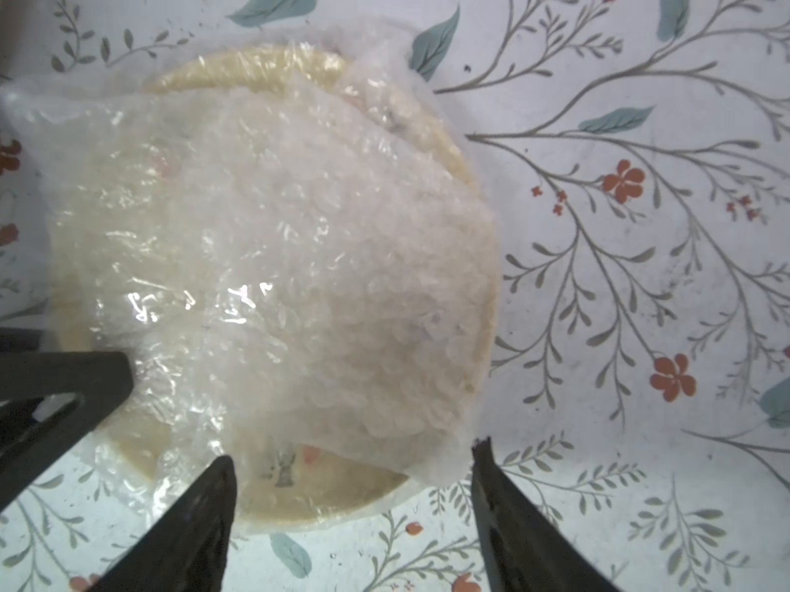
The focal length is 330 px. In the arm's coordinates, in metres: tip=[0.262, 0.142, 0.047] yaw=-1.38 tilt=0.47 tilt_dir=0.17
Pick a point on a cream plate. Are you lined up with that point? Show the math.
Cream plate: pixel (345, 499)
Going straight down, the gripper lands at: (355, 436)
Error right in the image ≈ -0.004 m
Error up in the image ≈ -0.021 m
Image right, in the arm's axes = (cos(yaw), sin(yaw)) = (cos(-1.38), sin(-1.38)) = (0.190, -0.982)
Image up, in the arm's axes = (-sin(yaw), cos(yaw)) = (0.982, 0.190)
Move = error right · image right + error up · image up = -0.004 · (0.190, -0.982) + (-0.021) · (0.982, 0.190) = (-0.021, 0.000) m
Goal = tip + move = (0.262, 0.142) + (-0.021, 0.000) = (0.241, 0.142) m
Distance to move = √((-0.021)² + 0.000²) = 0.021 m
Lined up (within 0.02 m)? 0.021 ≥ 0.02, so no
